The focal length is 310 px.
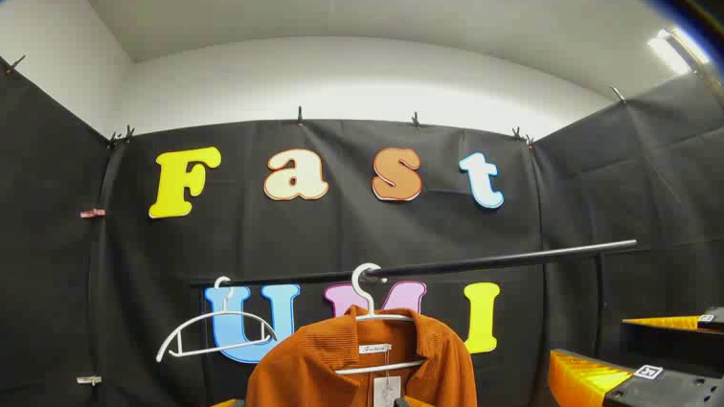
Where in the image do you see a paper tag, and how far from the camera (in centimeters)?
(386,395), 42.9 centimeters

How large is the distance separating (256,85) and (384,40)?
983 millimetres

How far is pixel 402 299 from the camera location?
3.269 ft

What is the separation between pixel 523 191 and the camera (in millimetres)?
1244

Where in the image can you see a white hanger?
(374, 317)

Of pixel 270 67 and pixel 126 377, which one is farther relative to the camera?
pixel 270 67

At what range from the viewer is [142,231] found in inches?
37.34

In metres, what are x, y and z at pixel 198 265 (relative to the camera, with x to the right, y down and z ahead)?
(-0.576, 0.234, 0.951)

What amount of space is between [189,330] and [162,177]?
0.695 metres

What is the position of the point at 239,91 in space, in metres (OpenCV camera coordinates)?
(-0.655, -0.762, 1.556)

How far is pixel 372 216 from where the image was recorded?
1124mm

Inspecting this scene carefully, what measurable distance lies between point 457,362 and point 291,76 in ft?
5.757

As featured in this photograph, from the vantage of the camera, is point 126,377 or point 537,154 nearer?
point 126,377

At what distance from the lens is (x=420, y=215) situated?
45.43 inches

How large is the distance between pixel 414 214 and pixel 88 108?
1.937m

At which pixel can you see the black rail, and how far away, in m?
(474, 264), 0.414 m

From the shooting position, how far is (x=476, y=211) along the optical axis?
1187 mm

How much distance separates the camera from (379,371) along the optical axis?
0.442m

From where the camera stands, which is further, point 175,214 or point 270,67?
point 270,67

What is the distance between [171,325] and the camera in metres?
0.843
